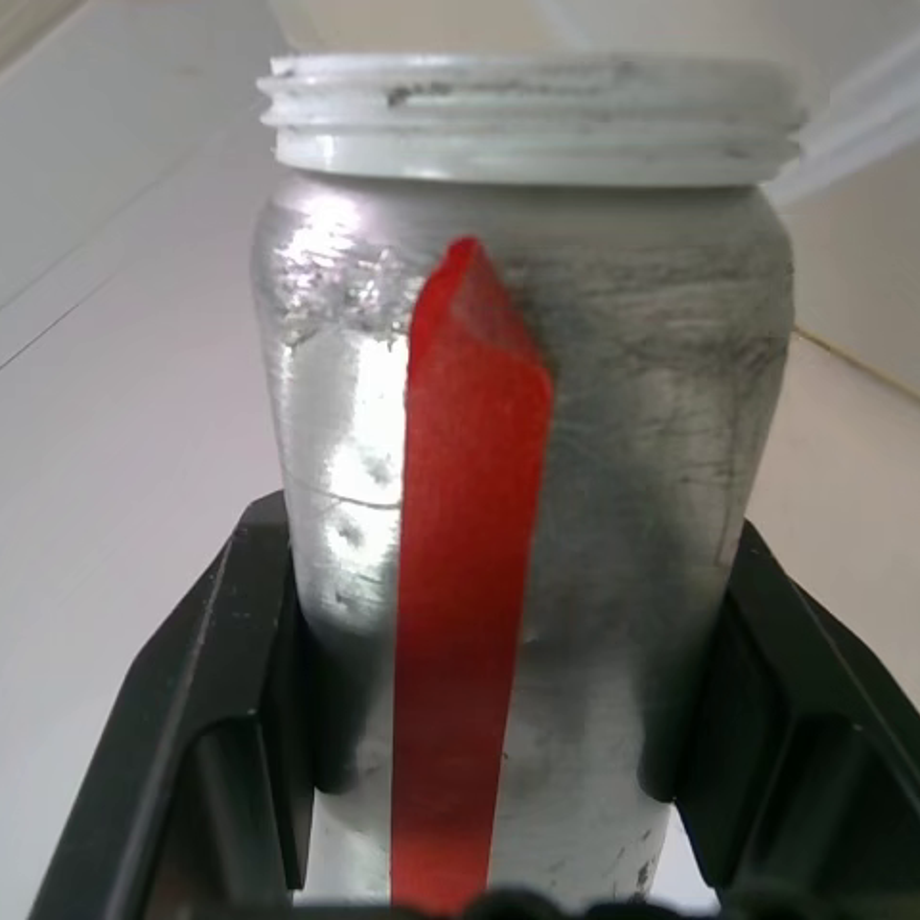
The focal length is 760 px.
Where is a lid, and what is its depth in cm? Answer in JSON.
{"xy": [602, 135], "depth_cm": 5.3}
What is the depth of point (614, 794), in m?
0.071
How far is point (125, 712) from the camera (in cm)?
6.0
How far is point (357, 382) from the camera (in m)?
0.057
